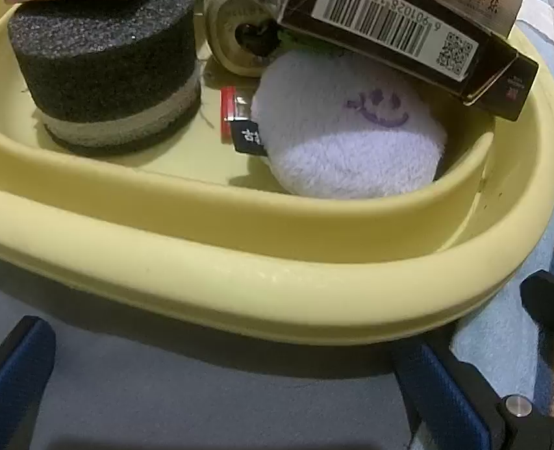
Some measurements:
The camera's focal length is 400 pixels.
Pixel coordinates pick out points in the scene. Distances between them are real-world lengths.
Point [144, 368] is how far from point [323, 443]?
Answer:
5.6 centimetres
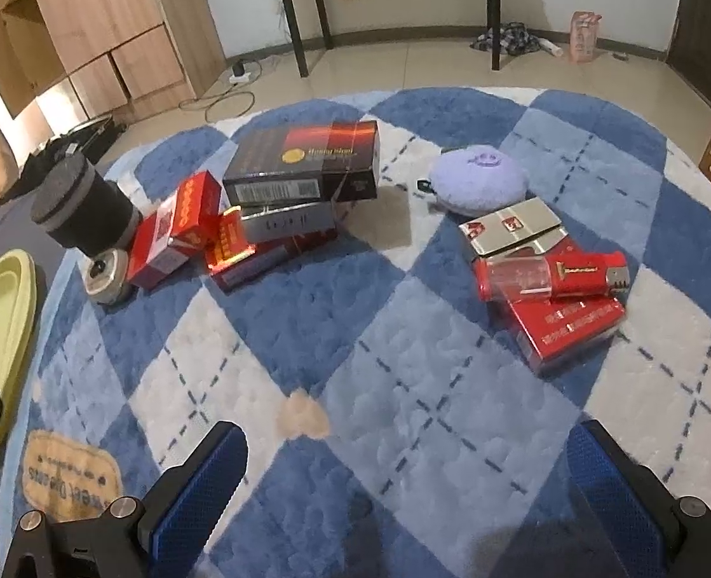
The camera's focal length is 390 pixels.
Point [278, 491] is how far from point [456, 13]?
Answer:
218.2 centimetres
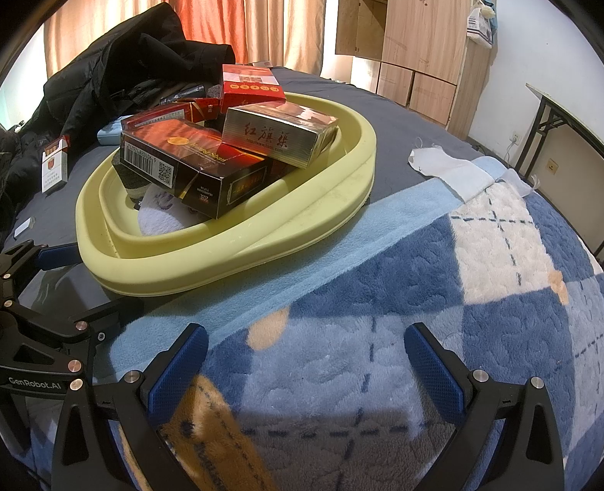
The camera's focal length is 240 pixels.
Point [440, 268] is how far from point [230, 320]?
Answer:
13.5 centimetres
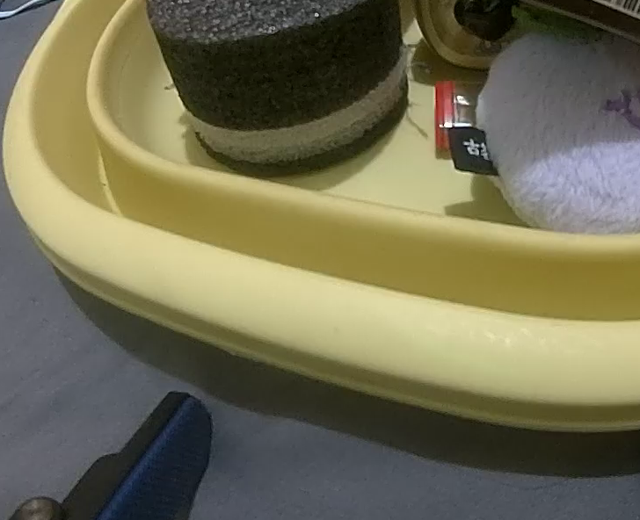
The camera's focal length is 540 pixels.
Point [150, 433] is how far from point [18, 306]?
Answer:
7.2 centimetres
